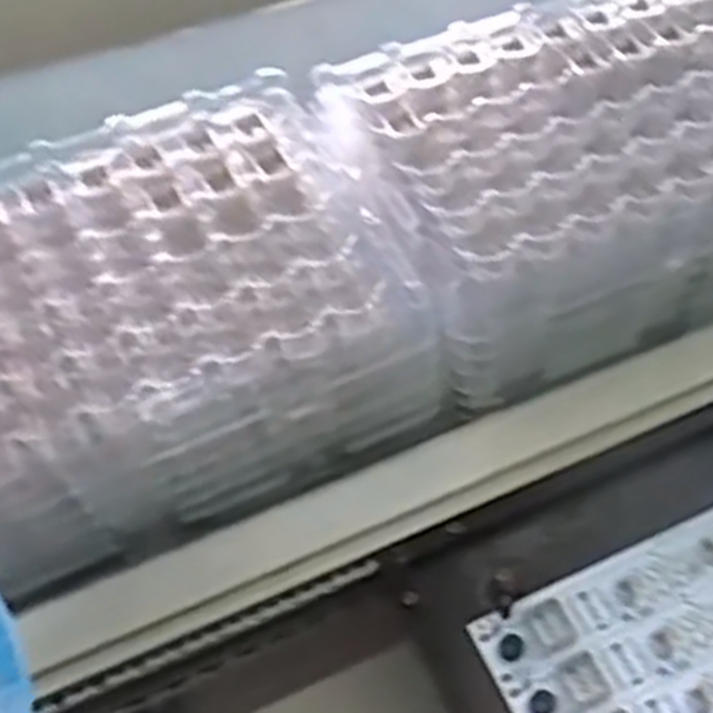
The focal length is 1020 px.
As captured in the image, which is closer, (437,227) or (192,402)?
(192,402)

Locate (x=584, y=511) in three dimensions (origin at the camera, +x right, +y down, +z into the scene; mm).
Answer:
(117, 79, 514)

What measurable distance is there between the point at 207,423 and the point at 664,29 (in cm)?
36.8

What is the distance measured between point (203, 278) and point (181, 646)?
0.598 ft

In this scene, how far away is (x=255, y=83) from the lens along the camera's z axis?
0.606 meters

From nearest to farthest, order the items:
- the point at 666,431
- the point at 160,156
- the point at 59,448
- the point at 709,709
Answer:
the point at 709,709 → the point at 59,448 → the point at 666,431 → the point at 160,156

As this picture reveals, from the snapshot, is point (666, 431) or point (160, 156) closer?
point (666, 431)

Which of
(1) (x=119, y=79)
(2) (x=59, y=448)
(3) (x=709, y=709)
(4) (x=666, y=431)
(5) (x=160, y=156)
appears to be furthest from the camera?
(1) (x=119, y=79)

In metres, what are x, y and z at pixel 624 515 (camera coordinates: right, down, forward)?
(0.138, 0.082, 0.514)

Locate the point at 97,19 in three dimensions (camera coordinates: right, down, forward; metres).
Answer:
(-0.271, -0.354, 1.104)

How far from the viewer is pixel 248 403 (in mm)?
489

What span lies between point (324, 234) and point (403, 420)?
4.23 inches

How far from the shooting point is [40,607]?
0.525 metres

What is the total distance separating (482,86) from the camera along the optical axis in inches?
24.12

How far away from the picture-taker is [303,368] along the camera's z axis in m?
0.485

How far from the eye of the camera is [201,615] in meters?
0.502

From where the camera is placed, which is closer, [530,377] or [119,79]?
[530,377]

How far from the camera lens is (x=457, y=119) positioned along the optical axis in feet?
1.924

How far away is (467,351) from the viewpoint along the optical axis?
0.508m

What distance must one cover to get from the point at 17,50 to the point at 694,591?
36.28 inches

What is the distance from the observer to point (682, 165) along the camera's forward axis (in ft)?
1.851

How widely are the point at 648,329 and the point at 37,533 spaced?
33.9cm

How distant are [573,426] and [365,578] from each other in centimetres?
13.5
